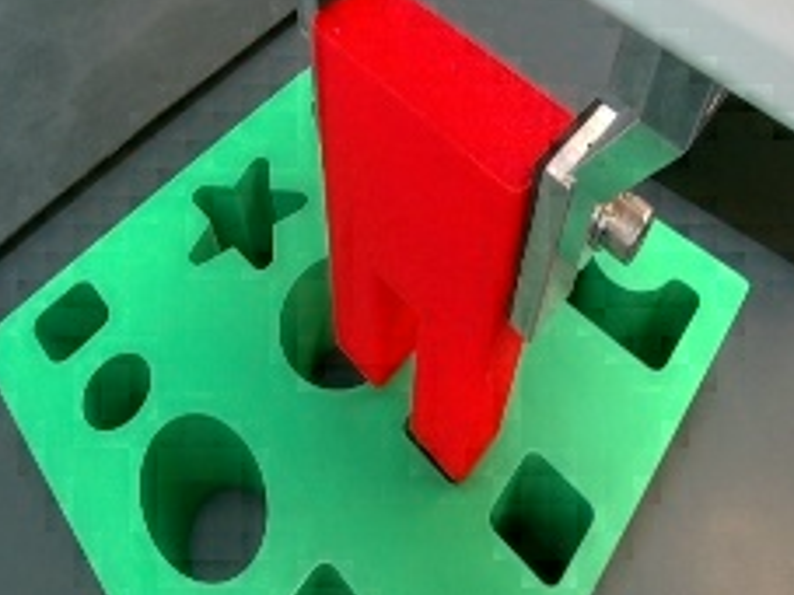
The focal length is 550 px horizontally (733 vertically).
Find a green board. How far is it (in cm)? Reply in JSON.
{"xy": [183, 358], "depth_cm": 21.9}
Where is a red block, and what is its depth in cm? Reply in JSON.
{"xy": [431, 148], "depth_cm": 11.9}
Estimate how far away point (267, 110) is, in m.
0.291
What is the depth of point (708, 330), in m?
0.213
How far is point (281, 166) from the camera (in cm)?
26.9
